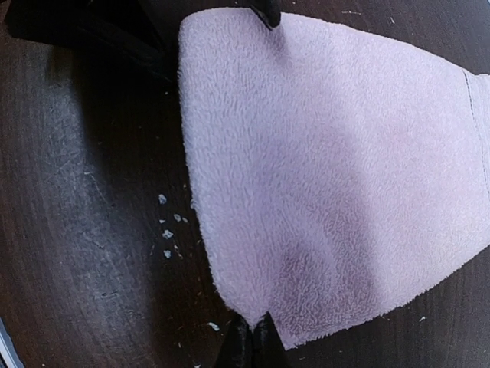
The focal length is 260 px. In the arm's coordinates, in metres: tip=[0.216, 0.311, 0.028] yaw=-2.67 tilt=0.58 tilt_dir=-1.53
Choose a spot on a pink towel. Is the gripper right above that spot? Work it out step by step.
Pink towel: at (338, 147)
Spot straight below the gripper: (242, 306)
Gap right in the picture ~ 0.044 m
Gap up in the picture ~ 0.073 m
Picture right, in the arm's axes = (cos(yaw), sin(yaw)) = (cos(-2.67), sin(-2.67)) = (-0.891, -0.454)
Picture up, in the arm's axes = (-sin(yaw), cos(yaw)) = (0.454, -0.891)
Move = gap right * picture right + gap up * picture up = 0.044 * (-0.891, -0.454) + 0.073 * (0.454, -0.891) = (-0.006, -0.085) m
Goal = tip + move = (0.216, 0.311) + (-0.006, -0.085) = (0.210, 0.226) m
Length of the move = sqrt((-0.006)**2 + (-0.085)**2) = 0.085 m
Lined up (within 0.02 m)? 0.085 >= 0.02, so no
